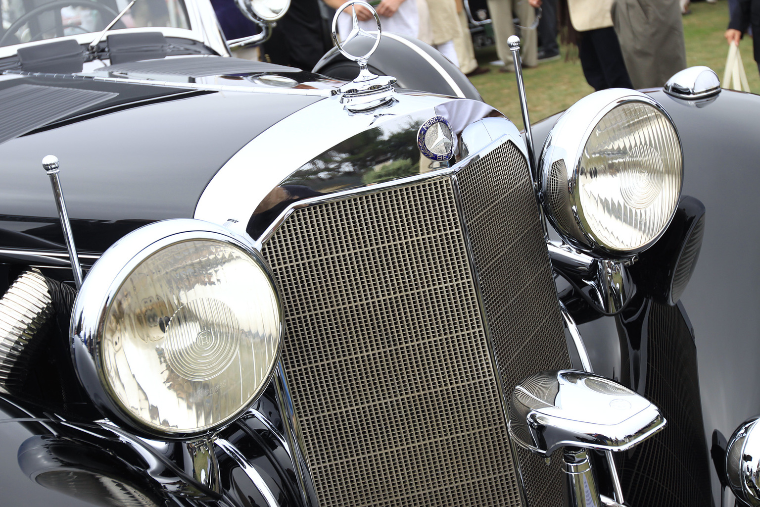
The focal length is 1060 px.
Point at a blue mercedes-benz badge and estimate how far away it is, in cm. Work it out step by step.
Pixel: (436, 139)
Edge pixels: (433, 116), (439, 161)
Size in the image = √((439 - 433)² + (161 - 116)²) = 45 px
True size ≈ 6.2 cm
Distance = focal length × true size / size in the image = 1060 × 6.2 / 45 = 146.0 cm
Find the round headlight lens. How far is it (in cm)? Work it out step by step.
Pixel: (184, 333)
Edge pixels: (127, 420), (242, 245)
Size in the image = √((242 - 127)² + (420 - 245)²) = 209 px
True size ≈ 26.2 cm
Distance = focal length × true size / size in the image = 1060 × 26.2 / 209 = 132.9 cm
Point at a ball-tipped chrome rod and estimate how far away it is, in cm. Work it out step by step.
Pixel: (524, 103)
Edge pixels: (513, 35), (537, 187)
Size in the image = √((537 - 513)² + (187 - 35)²) = 154 px
True size ≈ 23.6 cm
Distance = focal length × true size / size in the image = 1060 × 23.6 / 154 = 162.4 cm
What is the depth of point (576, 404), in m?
1.38
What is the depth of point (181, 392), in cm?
133.1
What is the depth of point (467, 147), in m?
1.48
